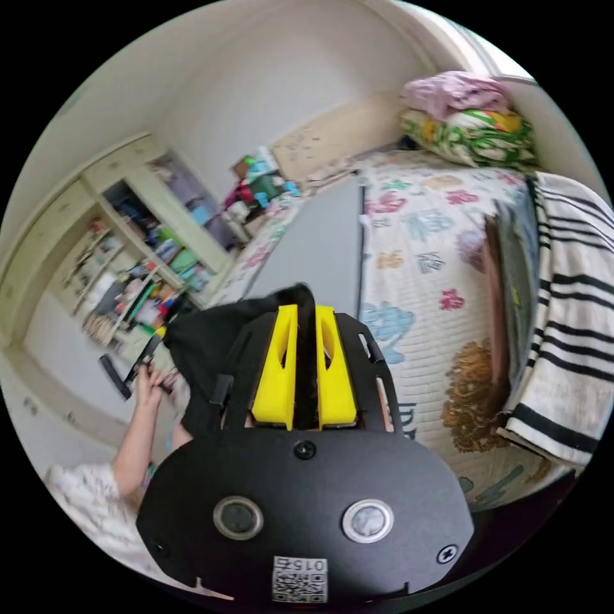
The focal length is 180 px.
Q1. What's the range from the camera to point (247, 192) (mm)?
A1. About 2239 mm.

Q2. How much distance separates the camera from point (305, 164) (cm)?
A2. Roughly 203.5 cm.

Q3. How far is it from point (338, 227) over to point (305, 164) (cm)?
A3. My estimate is 207.2 cm.

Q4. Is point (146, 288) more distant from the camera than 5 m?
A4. nope

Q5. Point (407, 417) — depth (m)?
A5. 0.262 m from the camera.

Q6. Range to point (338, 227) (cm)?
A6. 78.7 cm.

